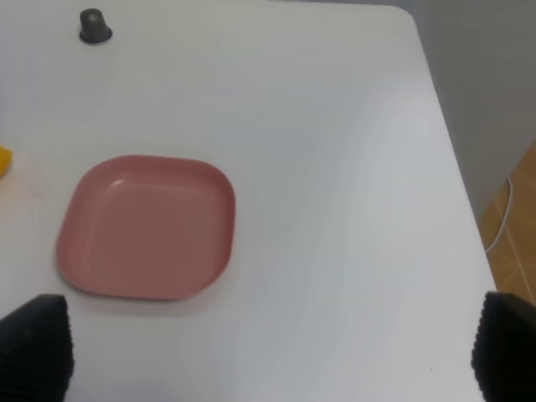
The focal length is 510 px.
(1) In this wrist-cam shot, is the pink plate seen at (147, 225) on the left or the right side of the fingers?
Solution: left
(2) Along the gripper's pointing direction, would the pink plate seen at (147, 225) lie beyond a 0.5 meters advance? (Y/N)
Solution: N
